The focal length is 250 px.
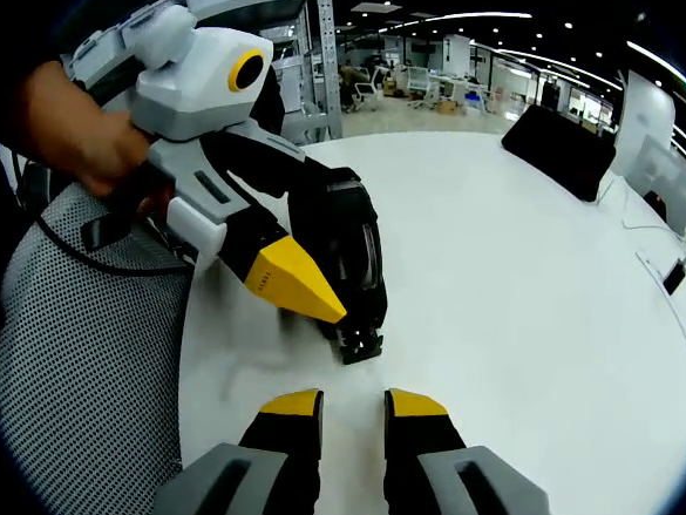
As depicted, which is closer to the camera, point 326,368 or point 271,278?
point 271,278

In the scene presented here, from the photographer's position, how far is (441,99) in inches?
128.21

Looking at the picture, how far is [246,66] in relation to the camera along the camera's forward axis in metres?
0.101

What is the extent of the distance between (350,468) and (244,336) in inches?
4.43

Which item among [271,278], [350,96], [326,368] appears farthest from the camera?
[350,96]

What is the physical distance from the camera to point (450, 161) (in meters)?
0.346

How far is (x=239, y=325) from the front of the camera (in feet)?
0.549

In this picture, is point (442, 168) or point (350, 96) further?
point (350, 96)

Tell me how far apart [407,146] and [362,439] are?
1.403ft

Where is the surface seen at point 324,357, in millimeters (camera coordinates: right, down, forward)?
(-12, 62, 147)

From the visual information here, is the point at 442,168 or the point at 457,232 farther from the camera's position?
the point at 442,168

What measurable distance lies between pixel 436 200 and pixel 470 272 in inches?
4.36

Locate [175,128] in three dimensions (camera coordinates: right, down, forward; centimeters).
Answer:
(-9.0, -7.0, 9.7)

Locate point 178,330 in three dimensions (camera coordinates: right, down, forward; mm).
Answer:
(-142, 61, 174)

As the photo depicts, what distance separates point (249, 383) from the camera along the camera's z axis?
13.5cm

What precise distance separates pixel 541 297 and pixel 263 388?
0.732 feet

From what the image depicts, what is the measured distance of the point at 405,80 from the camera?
3430 millimetres

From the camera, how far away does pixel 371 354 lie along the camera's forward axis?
5.52 inches

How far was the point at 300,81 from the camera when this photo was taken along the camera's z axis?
786mm

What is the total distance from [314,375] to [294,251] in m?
0.077

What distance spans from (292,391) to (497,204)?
29.0 cm

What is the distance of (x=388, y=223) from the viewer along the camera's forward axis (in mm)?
237

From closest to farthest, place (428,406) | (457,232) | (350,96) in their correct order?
(428,406) → (457,232) → (350,96)
